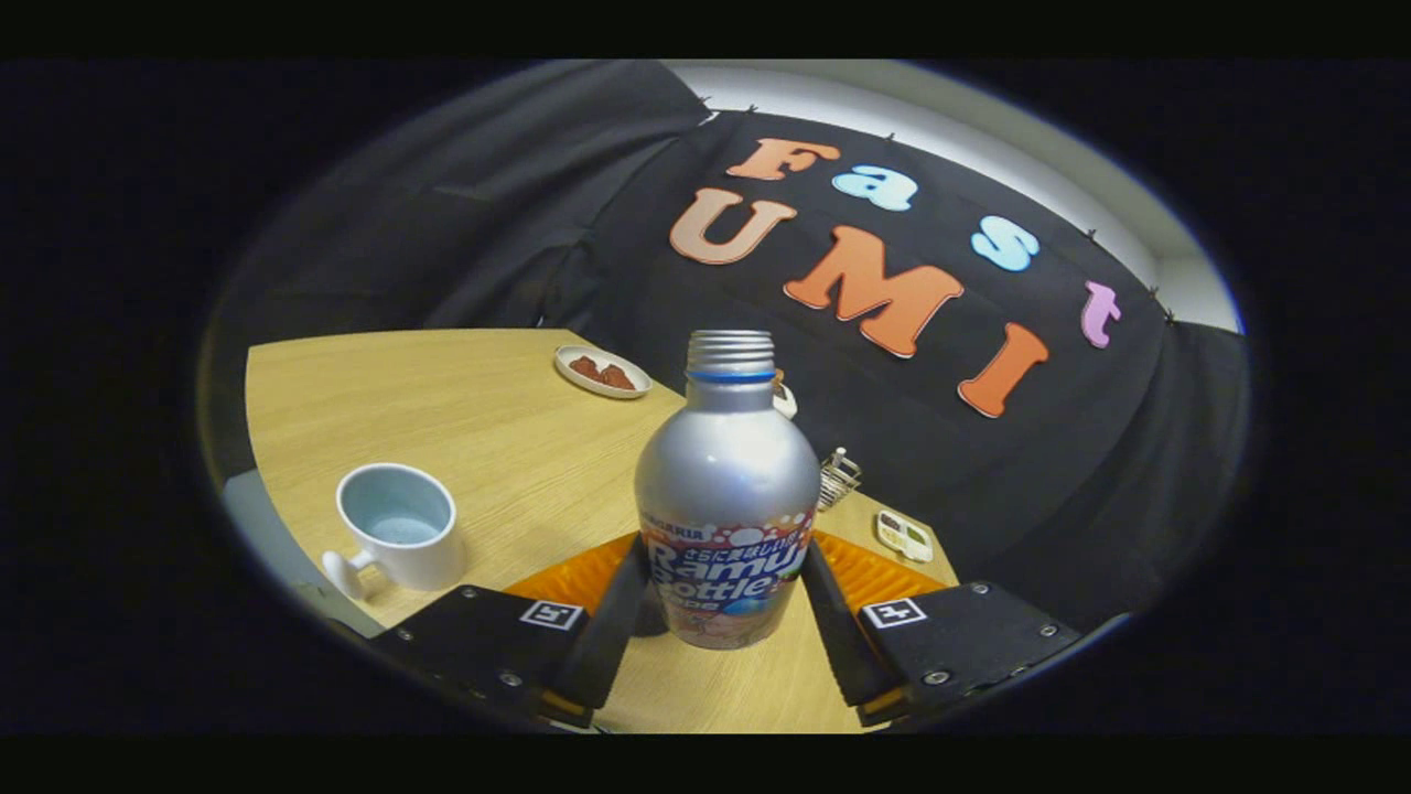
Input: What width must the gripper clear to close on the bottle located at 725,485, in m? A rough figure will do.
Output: 0.06
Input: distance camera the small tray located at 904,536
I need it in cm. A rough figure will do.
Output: 63
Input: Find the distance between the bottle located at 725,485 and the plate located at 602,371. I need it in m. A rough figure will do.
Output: 0.67
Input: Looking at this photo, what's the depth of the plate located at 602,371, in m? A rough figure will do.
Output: 0.72
